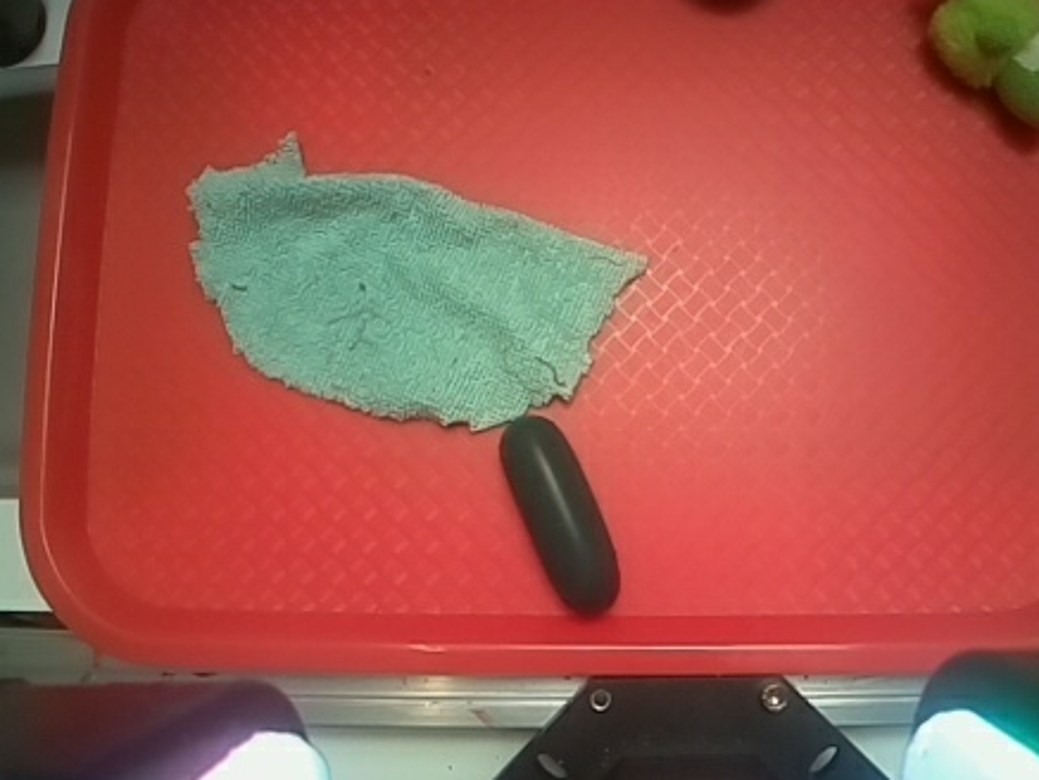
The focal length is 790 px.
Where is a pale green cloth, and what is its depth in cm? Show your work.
Location: (393, 298)
Edges: (197, 230), (591, 364)
Size in pixels = √((591 − 197)² + (364 − 230)²) = 416 px
Actual size ≈ 15.8 cm
Depth = focal length × actual size ÷ size in pixels = 790 × 15.8 ÷ 416 = 30.0 cm
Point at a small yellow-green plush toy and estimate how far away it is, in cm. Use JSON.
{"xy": [1009, 32], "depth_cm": 27.8}
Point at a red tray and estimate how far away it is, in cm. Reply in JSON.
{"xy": [103, 574], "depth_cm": 28.5}
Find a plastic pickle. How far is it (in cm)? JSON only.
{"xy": [562, 517], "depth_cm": 26.8}
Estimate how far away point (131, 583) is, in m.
0.29
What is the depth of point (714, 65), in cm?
29.9
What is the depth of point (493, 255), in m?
0.29
